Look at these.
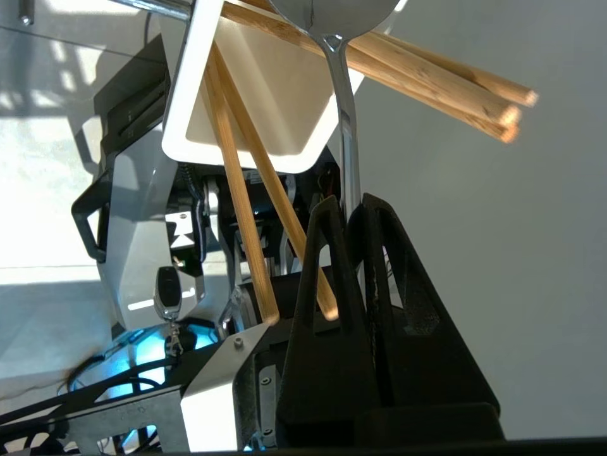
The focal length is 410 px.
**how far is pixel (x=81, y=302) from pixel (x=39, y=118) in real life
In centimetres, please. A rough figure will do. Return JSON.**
{"estimate_cm": 62}

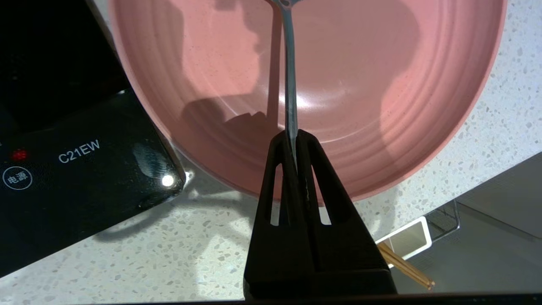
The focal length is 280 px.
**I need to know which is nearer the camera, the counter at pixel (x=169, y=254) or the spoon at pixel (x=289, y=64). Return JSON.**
{"estimate": "spoon"}

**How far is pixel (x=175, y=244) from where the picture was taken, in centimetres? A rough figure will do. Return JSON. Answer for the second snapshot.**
{"estimate_cm": 17}

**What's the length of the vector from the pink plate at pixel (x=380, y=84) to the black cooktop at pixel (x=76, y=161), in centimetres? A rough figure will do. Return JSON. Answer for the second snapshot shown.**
{"estimate_cm": 17}

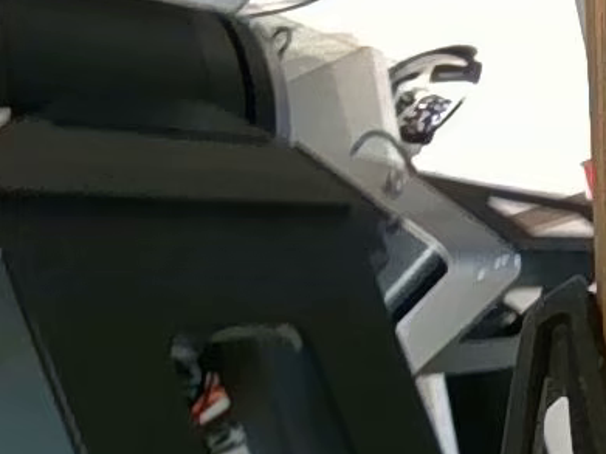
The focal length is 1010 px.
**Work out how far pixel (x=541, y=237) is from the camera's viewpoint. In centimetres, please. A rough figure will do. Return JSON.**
{"estimate_cm": 53}

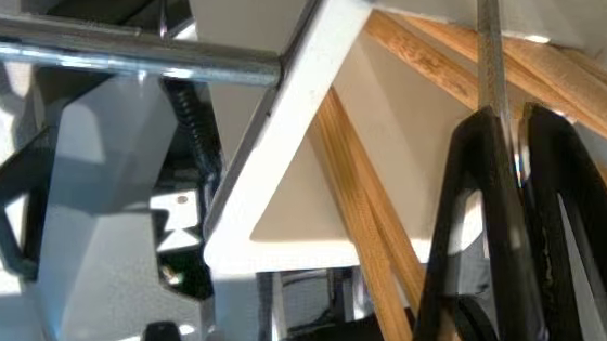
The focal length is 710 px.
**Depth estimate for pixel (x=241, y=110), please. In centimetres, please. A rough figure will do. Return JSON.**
{"estimate_cm": 18}

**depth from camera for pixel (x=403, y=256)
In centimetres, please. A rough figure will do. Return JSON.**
{"estimate_cm": 19}

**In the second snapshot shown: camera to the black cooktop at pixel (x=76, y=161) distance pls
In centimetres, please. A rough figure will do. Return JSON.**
{"estimate_cm": 14}

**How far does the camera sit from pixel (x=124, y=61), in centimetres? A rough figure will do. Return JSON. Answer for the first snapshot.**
{"estimate_cm": 74}

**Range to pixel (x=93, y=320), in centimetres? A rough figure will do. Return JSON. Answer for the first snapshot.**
{"estimate_cm": 129}

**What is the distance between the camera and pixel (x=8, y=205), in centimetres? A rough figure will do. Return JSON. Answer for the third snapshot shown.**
{"estimate_cm": 40}

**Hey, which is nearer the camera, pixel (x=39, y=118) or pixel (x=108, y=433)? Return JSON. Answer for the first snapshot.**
{"estimate": "pixel (x=108, y=433)"}

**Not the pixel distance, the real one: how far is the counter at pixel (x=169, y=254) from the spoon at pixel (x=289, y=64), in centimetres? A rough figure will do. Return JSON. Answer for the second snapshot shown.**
{"estimate_cm": 13}

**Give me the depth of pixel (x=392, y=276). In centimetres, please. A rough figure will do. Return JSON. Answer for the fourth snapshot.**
{"estimate_cm": 19}

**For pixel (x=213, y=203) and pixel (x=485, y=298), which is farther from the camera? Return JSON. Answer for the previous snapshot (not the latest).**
{"estimate": "pixel (x=485, y=298)"}

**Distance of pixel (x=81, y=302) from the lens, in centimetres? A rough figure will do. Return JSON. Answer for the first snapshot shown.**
{"estimate_cm": 121}

